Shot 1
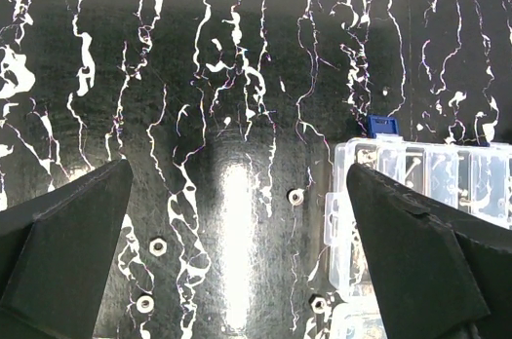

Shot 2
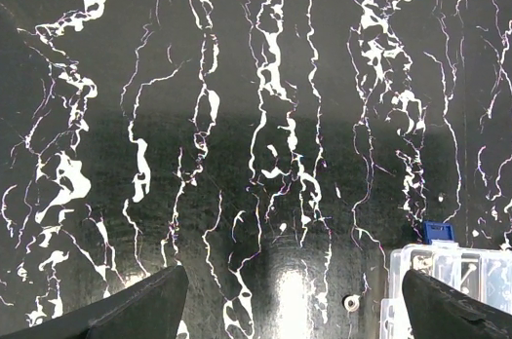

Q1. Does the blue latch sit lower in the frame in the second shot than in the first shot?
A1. Yes

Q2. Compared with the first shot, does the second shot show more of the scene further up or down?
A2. Up

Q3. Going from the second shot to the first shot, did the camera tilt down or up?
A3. Down

